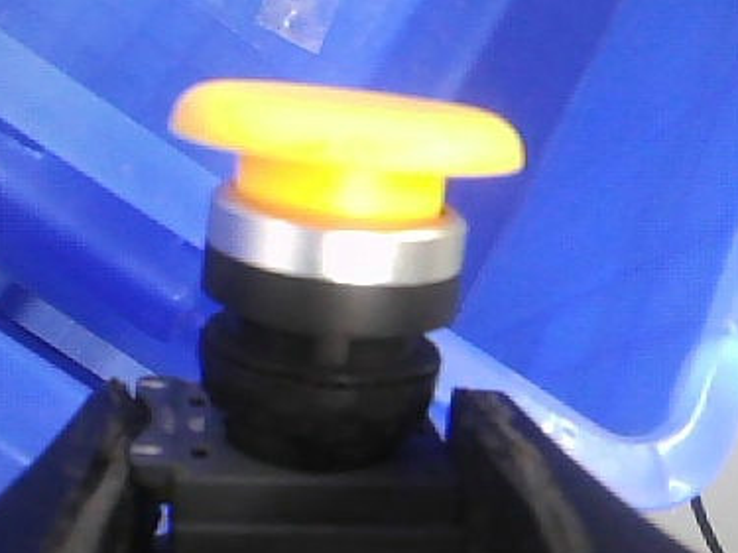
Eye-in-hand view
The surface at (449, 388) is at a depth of 8 inches.
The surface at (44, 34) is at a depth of 14 inches.
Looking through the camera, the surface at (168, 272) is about 8 inches away.
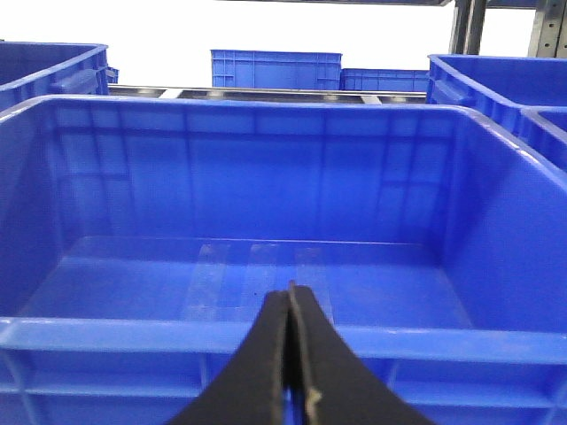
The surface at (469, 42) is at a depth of 53 inches.
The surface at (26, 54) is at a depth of 27 inches.
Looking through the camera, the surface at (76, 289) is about 16 inches away.
